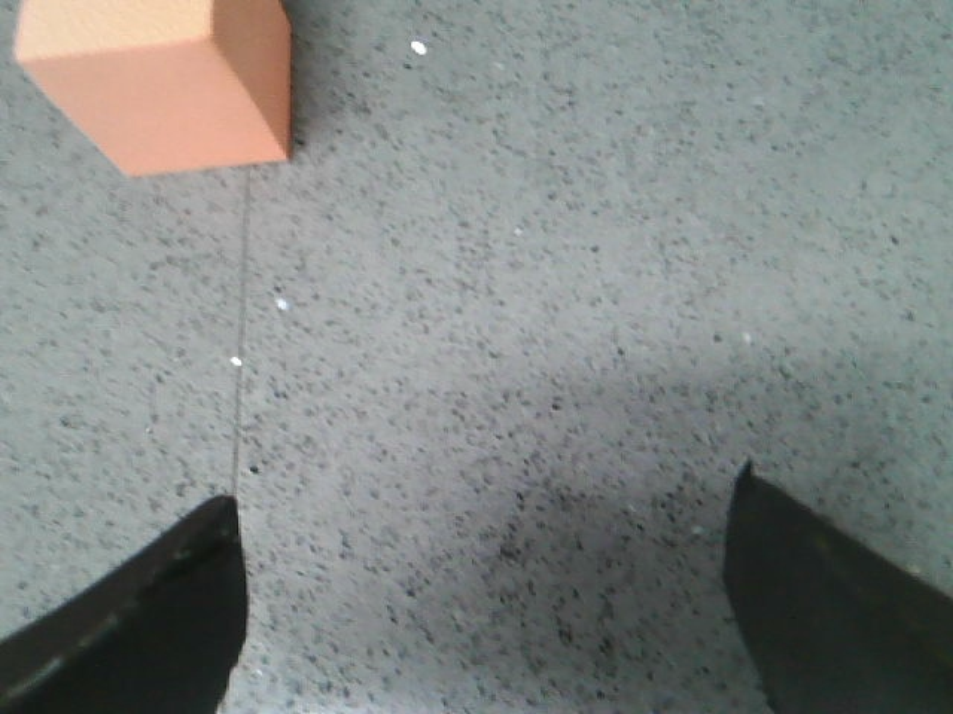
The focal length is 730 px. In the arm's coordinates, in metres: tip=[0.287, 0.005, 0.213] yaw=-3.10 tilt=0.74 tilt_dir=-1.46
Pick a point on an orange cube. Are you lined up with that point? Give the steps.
Orange cube: pixel (176, 85)
Where the gripper would land if lowered straight down: (512, 583)
Gap right in the picture ≈ -0.096 m
Gap up in the picture ≈ 0.145 m
Picture right, in the arm's axes = (cos(yaw), sin(yaw)) = (cos(-3.10), sin(-3.10)) = (-0.999, -0.042)
Picture up, in the arm's axes = (-sin(yaw), cos(yaw)) = (0.042, -0.999)
Move = gap right × picture right + gap up × picture up = -0.096 × (-0.999, -0.042) + 0.145 × (0.042, -0.999) = (0.102, -0.141) m
New position = tip + move = (0.287, 0.005) + (0.102, -0.141) = (0.389, -0.136) m
Length of the move = √(0.102² + (-0.141)²) = 0.174 m
Lined up (within 0.02 m)? 0.174 ≥ 0.02, so no
